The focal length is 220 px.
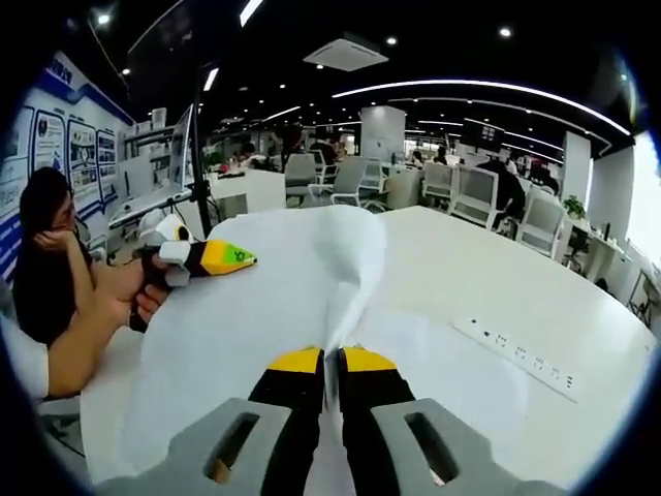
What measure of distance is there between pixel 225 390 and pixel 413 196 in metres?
3.58

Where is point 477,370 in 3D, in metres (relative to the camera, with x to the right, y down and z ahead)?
(0.192, 0.156, 0.205)

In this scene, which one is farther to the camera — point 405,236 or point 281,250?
point 405,236

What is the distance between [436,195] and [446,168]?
479 mm

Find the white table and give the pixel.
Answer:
(496,279)

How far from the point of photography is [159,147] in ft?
10.71

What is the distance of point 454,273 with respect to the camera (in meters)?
0.42

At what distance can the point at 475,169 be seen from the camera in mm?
1530

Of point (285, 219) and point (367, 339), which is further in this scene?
point (367, 339)

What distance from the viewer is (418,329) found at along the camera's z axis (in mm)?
287

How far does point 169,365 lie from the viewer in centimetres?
17.7

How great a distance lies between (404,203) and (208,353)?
345.7 cm

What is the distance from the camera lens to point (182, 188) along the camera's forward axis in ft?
1.56

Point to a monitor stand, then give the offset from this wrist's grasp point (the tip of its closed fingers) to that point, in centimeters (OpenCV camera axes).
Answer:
[199, 155], offset (-46.0, -38.2, 46.5)

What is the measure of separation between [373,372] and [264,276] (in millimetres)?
138

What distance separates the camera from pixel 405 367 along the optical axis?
228 millimetres

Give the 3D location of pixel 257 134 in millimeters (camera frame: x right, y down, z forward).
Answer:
(-2104, -3336, 5347)

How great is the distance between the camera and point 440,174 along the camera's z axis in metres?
2.90

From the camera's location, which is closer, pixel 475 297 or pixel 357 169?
pixel 475 297

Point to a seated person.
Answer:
(41, 248)
